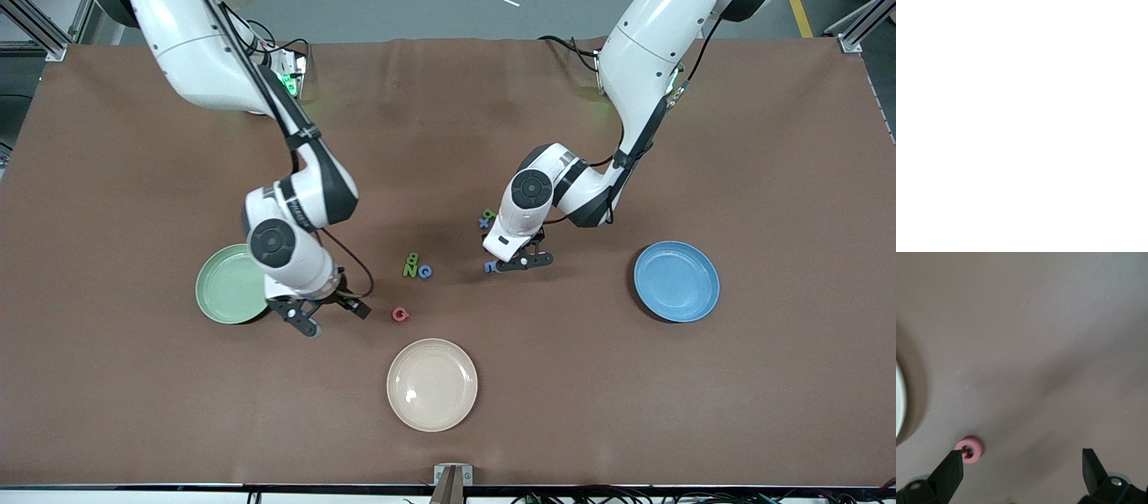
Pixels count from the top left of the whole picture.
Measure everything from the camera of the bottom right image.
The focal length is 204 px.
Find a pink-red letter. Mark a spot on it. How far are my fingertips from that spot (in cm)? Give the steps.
Where the fingertips would meet: at (1022, 452), depth: about 16.4 cm
Pink-red letter: at (969, 450), depth: about 26.4 cm
Ahead = object depth - fingertip depth = 26.4 - 16.4 = 10.0 cm
Right of the fingertips: about -7.5 cm
Down from the fingertips: about 3.4 cm
Straight-line distance = sqrt(ahead^2 + right^2 + down^2) = sqrt(10.0^2 + (-7.5)^2 + 3.4^2) = 13.0 cm
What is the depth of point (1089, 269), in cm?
22.1
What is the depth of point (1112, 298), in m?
0.225
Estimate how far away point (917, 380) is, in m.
0.254
